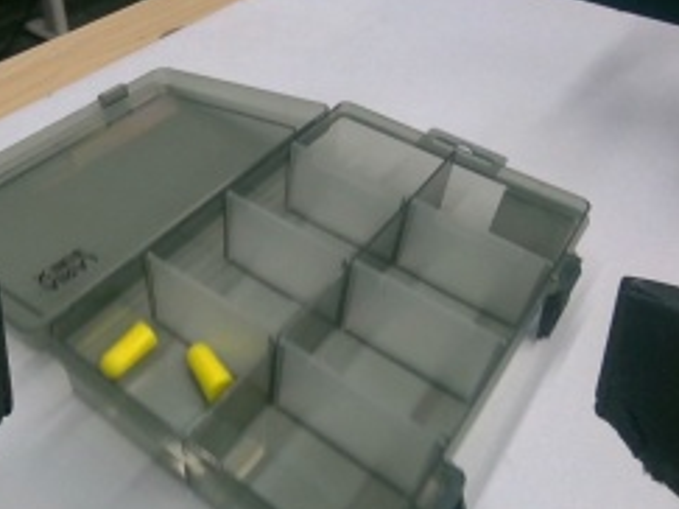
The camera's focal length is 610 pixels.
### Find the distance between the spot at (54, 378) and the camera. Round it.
23 centimeters, roughly.

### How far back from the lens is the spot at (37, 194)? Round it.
It's about 30 centimeters away.

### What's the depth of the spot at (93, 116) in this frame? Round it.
35 centimeters.

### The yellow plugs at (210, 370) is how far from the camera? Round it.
Its depth is about 23 centimeters.

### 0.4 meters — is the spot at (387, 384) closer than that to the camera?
yes

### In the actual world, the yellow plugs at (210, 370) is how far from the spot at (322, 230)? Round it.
10 centimeters

